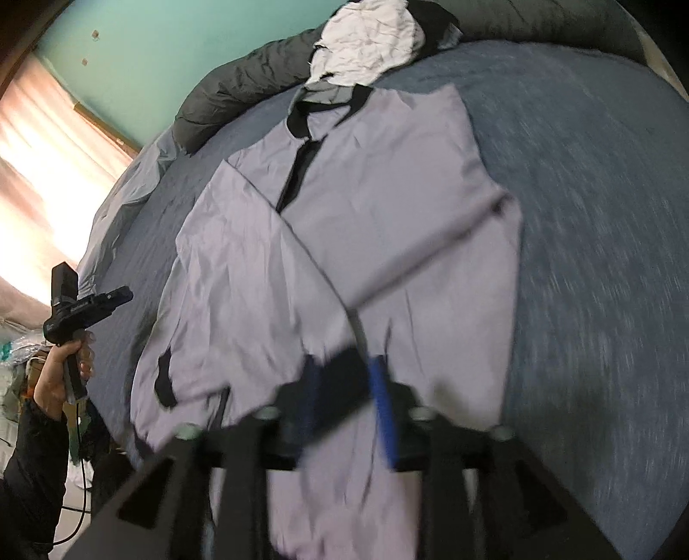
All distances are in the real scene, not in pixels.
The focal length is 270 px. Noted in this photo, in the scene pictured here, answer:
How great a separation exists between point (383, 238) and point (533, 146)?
0.218 meters

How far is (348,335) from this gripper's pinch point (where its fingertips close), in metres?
0.064

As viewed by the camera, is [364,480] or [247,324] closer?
[364,480]

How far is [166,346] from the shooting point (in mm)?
321

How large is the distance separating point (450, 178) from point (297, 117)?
0.353 m

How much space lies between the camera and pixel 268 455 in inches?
2.48

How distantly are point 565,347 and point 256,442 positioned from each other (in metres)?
0.192

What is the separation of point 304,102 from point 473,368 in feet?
1.727

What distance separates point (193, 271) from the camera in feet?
1.116

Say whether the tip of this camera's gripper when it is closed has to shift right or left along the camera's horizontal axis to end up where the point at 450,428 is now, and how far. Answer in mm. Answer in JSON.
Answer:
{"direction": "right", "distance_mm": 31}

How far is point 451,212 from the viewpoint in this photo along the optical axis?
19.9 centimetres

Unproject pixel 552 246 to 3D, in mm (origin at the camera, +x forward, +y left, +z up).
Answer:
(167, -172, 41)

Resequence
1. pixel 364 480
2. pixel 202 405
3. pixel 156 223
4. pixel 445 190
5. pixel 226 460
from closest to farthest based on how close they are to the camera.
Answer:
pixel 226 460 < pixel 364 480 < pixel 445 190 < pixel 202 405 < pixel 156 223

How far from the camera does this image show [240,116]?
0.739 metres

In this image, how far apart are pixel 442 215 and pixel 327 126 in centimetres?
30.8

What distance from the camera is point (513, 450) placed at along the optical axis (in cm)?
5.3

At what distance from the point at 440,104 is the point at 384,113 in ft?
0.294

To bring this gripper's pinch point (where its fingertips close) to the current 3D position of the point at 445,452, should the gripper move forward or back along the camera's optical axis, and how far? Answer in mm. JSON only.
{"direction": "back", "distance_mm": 72}

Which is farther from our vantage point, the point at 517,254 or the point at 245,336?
the point at 245,336

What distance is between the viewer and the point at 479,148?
0.241m

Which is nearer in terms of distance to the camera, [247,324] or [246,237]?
[247,324]

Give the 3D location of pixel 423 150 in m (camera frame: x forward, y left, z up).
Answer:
(0.240, -0.082, 0.153)

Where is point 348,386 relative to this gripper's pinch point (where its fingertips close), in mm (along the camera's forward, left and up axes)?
(45, -1, -26)

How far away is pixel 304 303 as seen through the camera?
0.705 ft

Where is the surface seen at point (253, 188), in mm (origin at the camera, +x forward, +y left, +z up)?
(373, 143, 167)

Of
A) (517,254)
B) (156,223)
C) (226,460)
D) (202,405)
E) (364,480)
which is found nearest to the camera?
(226,460)

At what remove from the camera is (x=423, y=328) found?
0.188 m
